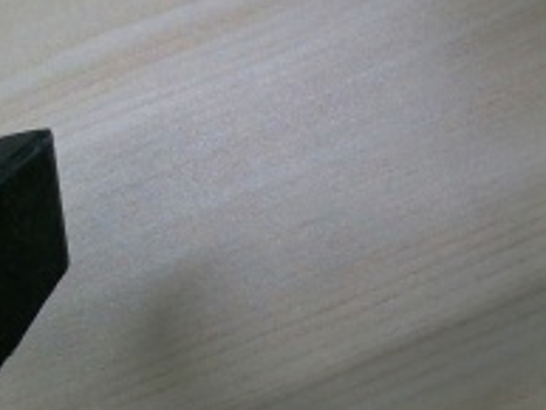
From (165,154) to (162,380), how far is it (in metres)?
0.041

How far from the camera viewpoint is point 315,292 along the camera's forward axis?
0.109 m

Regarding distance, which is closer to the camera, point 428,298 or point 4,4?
point 428,298

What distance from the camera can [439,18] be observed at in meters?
0.120

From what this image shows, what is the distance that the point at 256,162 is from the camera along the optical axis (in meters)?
0.116

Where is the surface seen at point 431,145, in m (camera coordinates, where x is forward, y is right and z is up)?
(0.113, 0.030, 0.011)

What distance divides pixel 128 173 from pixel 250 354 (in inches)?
1.61

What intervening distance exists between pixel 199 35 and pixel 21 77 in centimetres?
3.7

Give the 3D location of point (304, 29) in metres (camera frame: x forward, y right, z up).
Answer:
(0.123, 0.006, 0.036)

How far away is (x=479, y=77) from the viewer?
0.115 meters

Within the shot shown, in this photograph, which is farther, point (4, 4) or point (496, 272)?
point (4, 4)

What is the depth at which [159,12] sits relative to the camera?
0.128 m

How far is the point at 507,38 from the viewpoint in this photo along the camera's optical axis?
11.7 cm

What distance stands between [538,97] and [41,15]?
0.103 meters

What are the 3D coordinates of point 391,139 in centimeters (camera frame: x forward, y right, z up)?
(11.4, 2.3, 1.2)

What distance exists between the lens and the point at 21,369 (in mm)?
112

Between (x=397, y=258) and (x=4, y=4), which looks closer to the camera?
(x=397, y=258)

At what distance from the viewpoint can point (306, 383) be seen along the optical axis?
10.5 cm

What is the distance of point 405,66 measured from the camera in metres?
0.118
